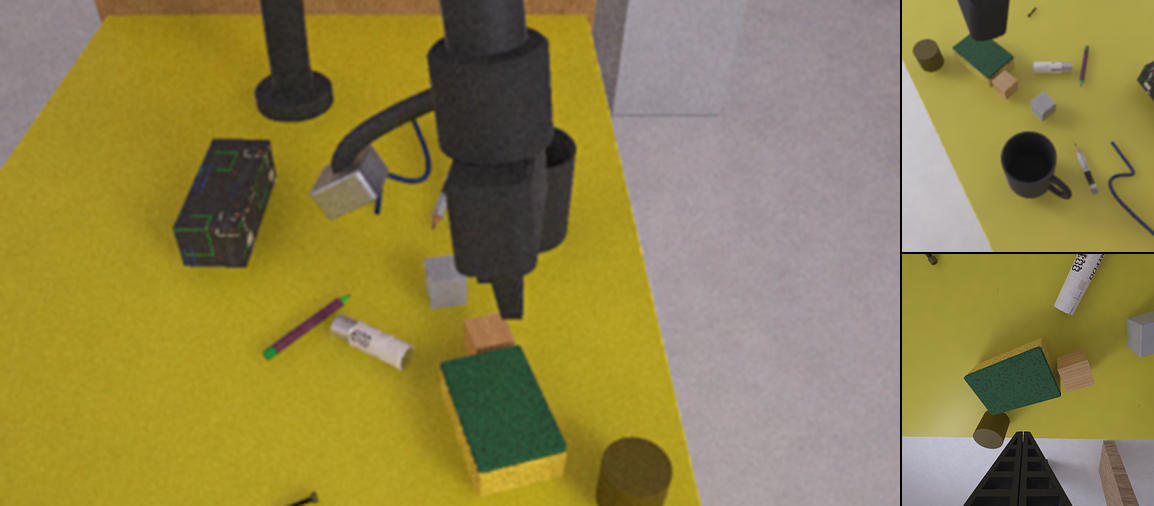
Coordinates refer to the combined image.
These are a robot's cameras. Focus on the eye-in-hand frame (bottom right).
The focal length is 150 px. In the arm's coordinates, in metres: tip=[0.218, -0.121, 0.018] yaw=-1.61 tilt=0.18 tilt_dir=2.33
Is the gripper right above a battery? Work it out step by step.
Battery: pixel (1078, 281)
Where the gripper would land: (1033, 391)
Gap right in the image ≈ 0.036 m
Gap up in the image ≈ 0.108 m
Image right, in the arm's axes = (cos(yaw), sin(yaw)) = (cos(-1.61), sin(-1.61)) = (-0.039, -0.999)
Image up, in the arm's axes = (-sin(yaw), cos(yaw)) = (0.999, -0.039)
Move = gap right · image right + gap up · image up = 0.036 · (-0.039, -0.999) + 0.108 · (0.999, -0.039) = (0.106, -0.040) m
Target = tip + move = (0.218, -0.121) + (0.106, -0.040) = (0.324, -0.161) m
Length of the move = √(0.106² + (-0.040)²) = 0.113 m
Lined up (within 0.02 m)? 0.113 ≥ 0.02, so no
